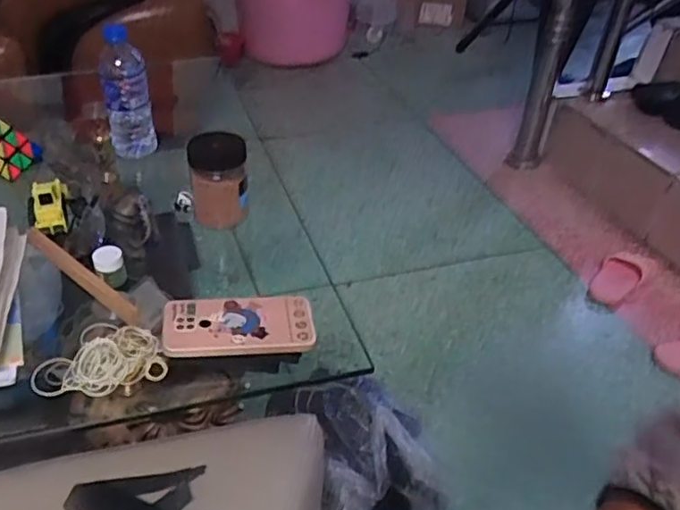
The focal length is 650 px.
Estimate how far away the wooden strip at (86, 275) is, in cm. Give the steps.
Opposite edges: (27, 233), (140, 321)
Real span parallel to the image plane ~ 18.0 cm
Apparent span = sqrt((140 - 27)**2 + (321 - 233)**2) = 143 px
Depth = focal length * real span / apparent span = 650 * 18.0 / 143 = 81.8 cm
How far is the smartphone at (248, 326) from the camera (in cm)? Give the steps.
Opposite edges: (161, 331), (314, 324)
Real span parallel to the image plane ~ 16.9 cm
Apparent span = sqrt((314 - 161)**2 + (331 - 324)**2) = 153 px
Depth = focal length * real span / apparent span = 650 * 16.9 / 153 = 71.8 cm
